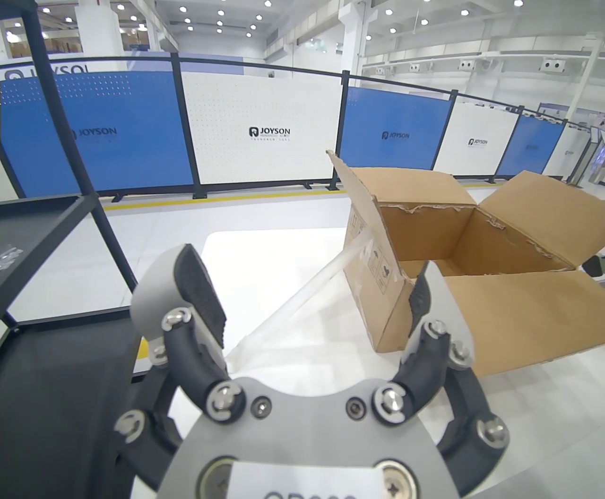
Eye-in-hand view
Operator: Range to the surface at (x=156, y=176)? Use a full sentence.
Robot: Measured from the camera, the surface at (x=156, y=176) is 207.5 centimeters away.
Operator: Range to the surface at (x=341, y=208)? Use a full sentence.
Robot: Measured from the camera, the surface at (x=341, y=208) is 229.9 centimeters away.
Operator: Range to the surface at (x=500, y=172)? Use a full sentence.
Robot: Measured from the camera, the surface at (x=500, y=172) is 334.3 centimeters away.
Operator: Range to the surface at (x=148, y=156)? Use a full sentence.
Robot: Measured from the camera, the surface at (x=148, y=156) is 196.5 centimeters away.
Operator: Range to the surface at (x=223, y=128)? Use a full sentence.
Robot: Measured from the camera, the surface at (x=223, y=128) is 204.7 centimeters away.
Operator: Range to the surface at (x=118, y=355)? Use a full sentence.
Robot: Measured from the camera, the surface at (x=118, y=355) is 53.0 centimeters away.
